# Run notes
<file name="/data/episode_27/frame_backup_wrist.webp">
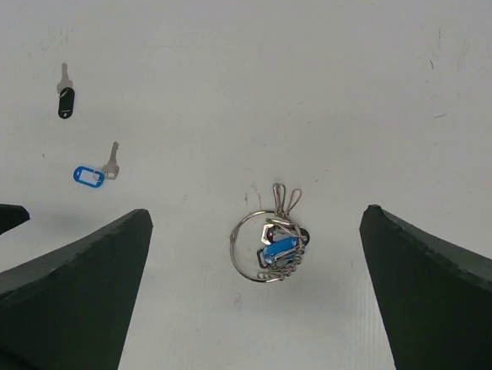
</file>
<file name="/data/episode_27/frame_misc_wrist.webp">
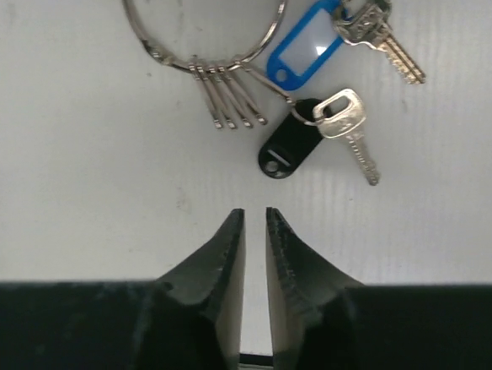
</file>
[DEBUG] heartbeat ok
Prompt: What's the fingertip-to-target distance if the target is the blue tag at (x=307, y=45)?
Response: ~86 mm

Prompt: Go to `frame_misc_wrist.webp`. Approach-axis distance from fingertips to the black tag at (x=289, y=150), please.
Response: ~49 mm

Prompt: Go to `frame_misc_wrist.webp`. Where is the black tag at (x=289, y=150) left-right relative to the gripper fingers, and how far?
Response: right by 18 mm

